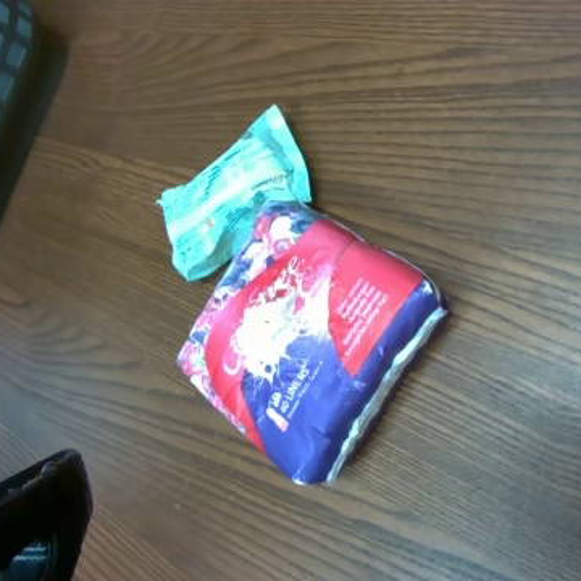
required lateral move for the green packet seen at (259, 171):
Left.
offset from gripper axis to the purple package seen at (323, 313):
Left 1.0 centimetres, then down 5.9 centimetres.
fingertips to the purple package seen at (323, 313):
19.1 centimetres.
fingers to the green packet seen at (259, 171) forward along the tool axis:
28.6 centimetres.
